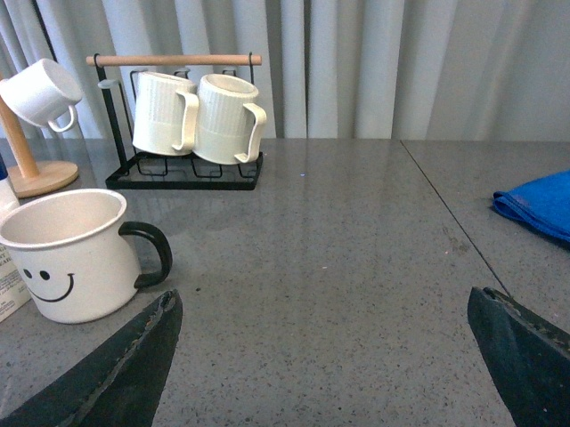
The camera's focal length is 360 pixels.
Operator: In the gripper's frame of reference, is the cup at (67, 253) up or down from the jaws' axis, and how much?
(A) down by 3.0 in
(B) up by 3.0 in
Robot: A
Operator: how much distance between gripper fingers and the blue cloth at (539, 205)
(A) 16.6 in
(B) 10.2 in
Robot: A
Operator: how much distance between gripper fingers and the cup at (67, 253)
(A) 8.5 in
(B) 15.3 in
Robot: A
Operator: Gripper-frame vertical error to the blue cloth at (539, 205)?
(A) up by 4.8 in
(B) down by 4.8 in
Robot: B
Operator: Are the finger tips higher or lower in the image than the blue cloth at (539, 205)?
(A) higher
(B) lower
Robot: B
